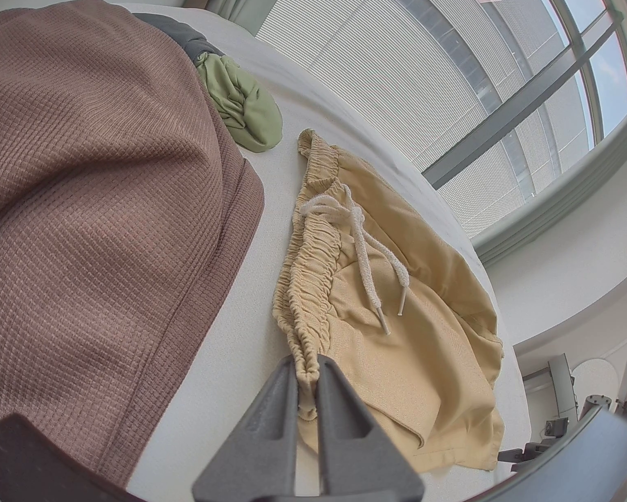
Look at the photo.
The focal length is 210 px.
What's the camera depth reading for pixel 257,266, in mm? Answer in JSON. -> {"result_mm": 132}
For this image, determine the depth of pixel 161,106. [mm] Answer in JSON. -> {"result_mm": 86}
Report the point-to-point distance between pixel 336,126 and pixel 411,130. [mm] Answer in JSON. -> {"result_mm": 992}
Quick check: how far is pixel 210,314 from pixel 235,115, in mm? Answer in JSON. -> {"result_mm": 179}
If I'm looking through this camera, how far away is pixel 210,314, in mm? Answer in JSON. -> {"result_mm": 96}
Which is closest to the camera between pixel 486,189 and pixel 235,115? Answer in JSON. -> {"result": "pixel 235,115"}
